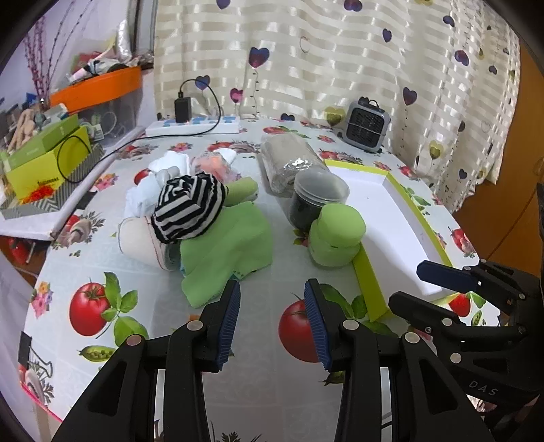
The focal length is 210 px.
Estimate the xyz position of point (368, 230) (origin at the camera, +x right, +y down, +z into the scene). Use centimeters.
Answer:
(14.1, -0.2, 28.2)

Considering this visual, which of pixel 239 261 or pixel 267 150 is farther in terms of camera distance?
pixel 267 150

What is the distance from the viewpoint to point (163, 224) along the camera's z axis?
0.162 m

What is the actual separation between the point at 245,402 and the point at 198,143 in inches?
18.59

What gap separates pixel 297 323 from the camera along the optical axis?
0.184m

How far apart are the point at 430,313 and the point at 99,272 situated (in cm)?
31.8

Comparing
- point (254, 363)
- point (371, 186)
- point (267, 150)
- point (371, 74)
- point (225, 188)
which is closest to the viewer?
point (254, 363)

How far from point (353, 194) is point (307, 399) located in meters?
0.310

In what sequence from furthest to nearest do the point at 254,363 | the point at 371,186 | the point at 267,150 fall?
the point at 371,186
the point at 267,150
the point at 254,363

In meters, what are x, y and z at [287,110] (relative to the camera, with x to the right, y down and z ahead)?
(0.048, -0.375, 0.573)

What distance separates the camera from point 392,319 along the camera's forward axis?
7.47 inches

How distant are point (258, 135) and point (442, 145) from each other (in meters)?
0.702

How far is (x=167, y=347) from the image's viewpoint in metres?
0.068

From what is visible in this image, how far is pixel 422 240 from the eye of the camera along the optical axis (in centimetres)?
27.5

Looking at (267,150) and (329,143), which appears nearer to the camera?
(267,150)

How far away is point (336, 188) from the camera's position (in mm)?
242

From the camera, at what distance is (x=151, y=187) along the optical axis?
226mm

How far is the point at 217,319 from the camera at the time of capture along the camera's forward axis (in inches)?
3.30

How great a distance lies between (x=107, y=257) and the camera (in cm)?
20.1

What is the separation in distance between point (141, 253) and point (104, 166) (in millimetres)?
349

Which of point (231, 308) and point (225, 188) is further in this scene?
point (225, 188)

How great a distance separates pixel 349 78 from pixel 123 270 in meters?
0.718

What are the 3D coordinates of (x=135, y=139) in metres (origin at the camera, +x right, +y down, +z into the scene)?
(-0.358, -0.241, 0.429)
